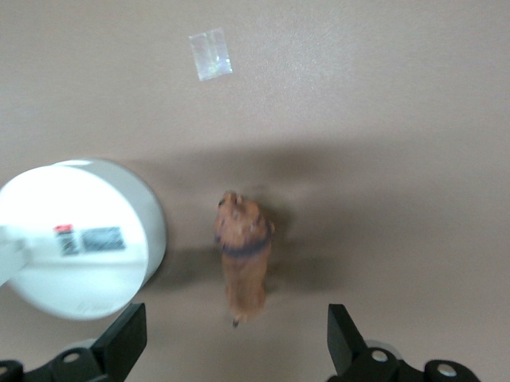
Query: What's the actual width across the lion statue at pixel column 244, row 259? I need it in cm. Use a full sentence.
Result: A gripper closing on the lion statue at pixel column 244, row 259 needs an opening of about 3 centimeters.
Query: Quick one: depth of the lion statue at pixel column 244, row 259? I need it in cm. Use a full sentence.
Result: From where the picture was taken, the lion statue at pixel column 244, row 259 is about 17 centimeters away.
